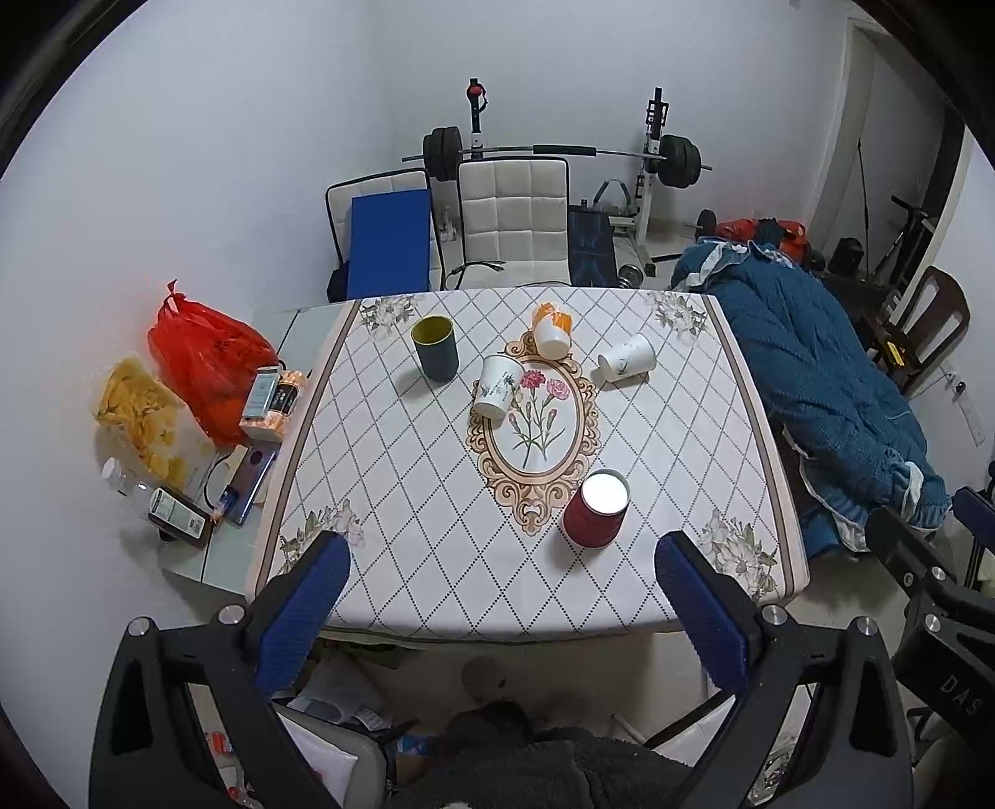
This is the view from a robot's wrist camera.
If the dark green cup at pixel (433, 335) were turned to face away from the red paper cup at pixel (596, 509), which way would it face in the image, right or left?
left
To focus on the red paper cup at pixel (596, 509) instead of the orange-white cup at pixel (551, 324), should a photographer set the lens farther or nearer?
nearer
